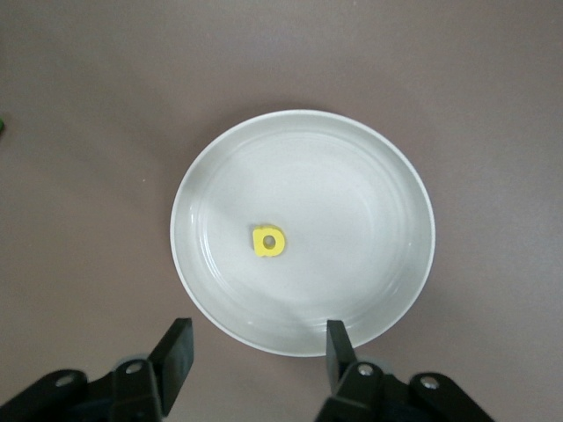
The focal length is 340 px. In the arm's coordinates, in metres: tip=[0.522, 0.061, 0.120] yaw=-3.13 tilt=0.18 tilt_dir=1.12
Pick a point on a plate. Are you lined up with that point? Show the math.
Plate: at (308, 189)
Going straight down, the gripper lands at: (280, 247)
Error right in the picture ≈ 0.023 m
Error up in the picture ≈ 0.047 m
Picture right, in the arm's axes = (cos(yaw), sin(yaw)) = (cos(-3.13), sin(-3.13)) = (-1.000, -0.012)
Picture up, in the arm's axes = (-sin(yaw), cos(yaw)) = (0.012, -1.000)
Move = error right * picture right + error up * picture up = 0.023 * (-1.000, -0.012) + 0.047 * (0.012, -1.000) = (-0.022, -0.047) m
New position = tip + move = (0.522, 0.061) + (-0.022, -0.047) = (0.500, 0.014) m
Length of the move = sqrt((-0.022)^2 + (-0.047)^2) = 0.052 m
Lined up (within 0.02 m)? 0.052 >= 0.02, so no
